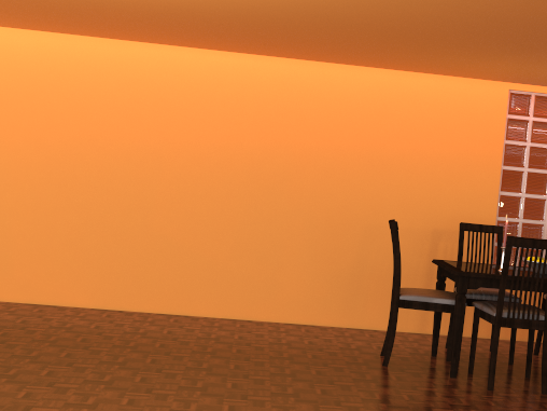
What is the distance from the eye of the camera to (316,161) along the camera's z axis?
640cm

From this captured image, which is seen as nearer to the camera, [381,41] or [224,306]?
[381,41]

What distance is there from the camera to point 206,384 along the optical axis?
4503 millimetres

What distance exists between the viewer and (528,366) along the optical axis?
5206 millimetres

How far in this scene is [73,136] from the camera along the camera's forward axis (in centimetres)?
638

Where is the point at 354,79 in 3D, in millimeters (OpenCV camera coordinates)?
(545, -845, 6382)

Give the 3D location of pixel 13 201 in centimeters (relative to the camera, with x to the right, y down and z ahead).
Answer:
(-167, -3, 639)

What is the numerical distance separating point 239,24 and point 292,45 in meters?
0.66

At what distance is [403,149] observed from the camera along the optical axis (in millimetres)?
6406

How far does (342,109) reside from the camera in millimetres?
6389

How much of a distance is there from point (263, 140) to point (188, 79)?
0.63 meters

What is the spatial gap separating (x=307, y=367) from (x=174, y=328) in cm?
116

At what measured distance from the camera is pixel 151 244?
641 centimetres

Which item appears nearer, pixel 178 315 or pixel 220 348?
pixel 220 348

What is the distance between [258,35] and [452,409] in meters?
2.15

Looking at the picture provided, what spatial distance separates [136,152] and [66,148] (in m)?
0.44

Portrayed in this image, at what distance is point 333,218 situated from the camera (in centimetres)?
642

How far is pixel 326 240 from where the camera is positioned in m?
6.42

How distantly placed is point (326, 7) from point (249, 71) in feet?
8.06

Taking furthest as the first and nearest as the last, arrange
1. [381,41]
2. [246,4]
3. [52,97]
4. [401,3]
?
1. [52,97]
2. [381,41]
3. [246,4]
4. [401,3]

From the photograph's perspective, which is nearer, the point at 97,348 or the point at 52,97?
the point at 97,348

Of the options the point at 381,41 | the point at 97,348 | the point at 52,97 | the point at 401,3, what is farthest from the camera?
the point at 52,97

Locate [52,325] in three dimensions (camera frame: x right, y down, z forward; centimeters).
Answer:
(-127, 69, 572)
